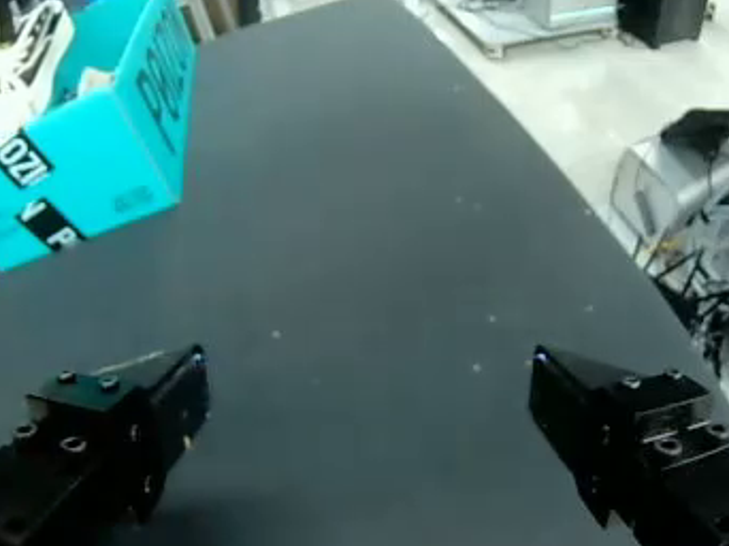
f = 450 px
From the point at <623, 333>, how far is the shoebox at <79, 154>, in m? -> Approx. 0.497 metres
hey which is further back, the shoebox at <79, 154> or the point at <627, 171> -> The point at <627, 171>
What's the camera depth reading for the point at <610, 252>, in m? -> Approx. 0.336 metres
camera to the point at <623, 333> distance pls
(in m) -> Approx. 0.297 metres
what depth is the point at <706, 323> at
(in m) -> Approx. 0.855 metres
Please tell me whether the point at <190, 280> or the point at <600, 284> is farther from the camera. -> The point at <190, 280>
